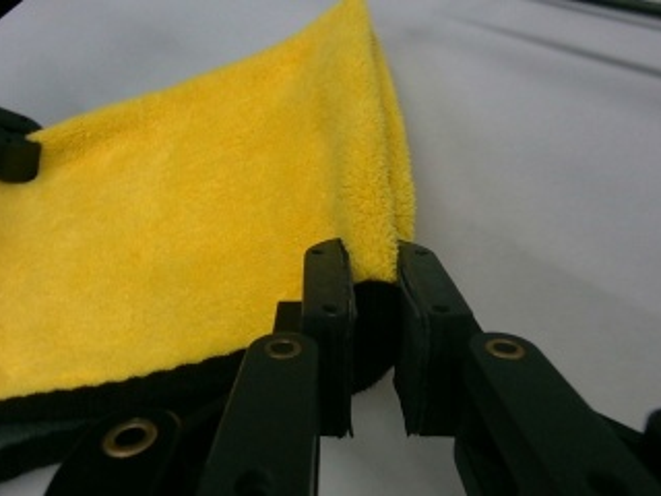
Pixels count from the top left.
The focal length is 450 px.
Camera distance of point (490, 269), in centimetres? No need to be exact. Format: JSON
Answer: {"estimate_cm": 14}
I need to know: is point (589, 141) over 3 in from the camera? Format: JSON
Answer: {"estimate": true}
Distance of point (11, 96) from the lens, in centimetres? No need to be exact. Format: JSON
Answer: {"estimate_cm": 28}
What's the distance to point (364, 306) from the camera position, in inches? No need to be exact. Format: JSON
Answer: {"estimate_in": 4}
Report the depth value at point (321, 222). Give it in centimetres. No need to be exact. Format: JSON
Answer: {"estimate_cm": 15}
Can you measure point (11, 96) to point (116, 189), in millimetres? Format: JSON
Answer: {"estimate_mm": 157}
